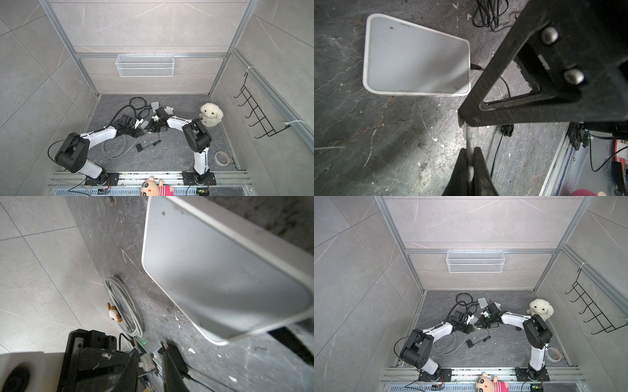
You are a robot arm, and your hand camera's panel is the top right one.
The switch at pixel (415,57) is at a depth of 112 millimetres.
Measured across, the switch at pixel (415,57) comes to 70 millimetres.
